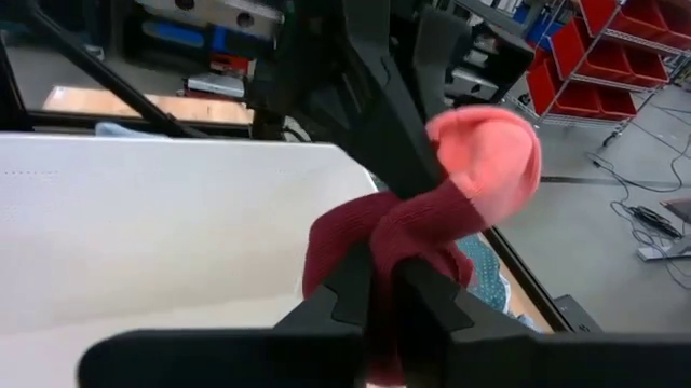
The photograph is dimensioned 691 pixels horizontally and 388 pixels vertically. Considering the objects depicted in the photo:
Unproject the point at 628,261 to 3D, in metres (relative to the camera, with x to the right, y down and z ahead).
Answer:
(1.673, 0.381, 2.046)

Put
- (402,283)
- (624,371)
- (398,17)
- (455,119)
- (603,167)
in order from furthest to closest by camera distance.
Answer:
(603,167) > (398,17) > (455,119) > (402,283) > (624,371)

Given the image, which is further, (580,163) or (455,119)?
(580,163)

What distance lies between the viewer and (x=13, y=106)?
46.7 centimetres

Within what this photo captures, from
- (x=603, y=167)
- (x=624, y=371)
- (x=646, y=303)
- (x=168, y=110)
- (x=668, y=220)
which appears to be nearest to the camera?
(x=624, y=371)

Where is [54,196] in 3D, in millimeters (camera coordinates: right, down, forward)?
(-217, 0, 256)

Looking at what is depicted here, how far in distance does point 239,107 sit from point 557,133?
3.49 meters

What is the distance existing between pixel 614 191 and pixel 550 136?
0.77m

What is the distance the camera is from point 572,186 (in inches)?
101.63

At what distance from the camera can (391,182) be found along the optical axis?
0.372ft

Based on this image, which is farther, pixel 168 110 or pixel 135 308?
pixel 168 110

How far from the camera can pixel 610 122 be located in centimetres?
319.8

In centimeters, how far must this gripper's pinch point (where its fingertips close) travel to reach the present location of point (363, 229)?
1.2

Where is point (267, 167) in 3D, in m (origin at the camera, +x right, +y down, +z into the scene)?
(-0.069, -0.026, 0.303)

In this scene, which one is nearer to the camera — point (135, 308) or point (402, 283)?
point (402, 283)

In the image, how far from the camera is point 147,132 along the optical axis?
1.861 ft

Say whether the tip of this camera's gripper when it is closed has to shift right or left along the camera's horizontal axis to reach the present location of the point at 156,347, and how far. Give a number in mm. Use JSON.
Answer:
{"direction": "left", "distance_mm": 29}

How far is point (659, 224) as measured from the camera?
2.48 m

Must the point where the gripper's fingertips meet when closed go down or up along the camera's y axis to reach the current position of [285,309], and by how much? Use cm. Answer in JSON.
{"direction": "down", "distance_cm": 11.4}

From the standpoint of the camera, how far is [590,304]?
5.510 feet

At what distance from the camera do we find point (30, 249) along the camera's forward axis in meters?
0.28

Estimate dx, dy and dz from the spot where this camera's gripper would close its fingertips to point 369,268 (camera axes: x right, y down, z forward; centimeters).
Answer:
(-0.5, -0.1, -2.5)

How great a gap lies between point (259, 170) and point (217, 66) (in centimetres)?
15.9

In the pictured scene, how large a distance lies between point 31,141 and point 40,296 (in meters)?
0.16

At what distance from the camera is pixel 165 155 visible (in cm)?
26.7

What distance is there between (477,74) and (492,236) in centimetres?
50.1
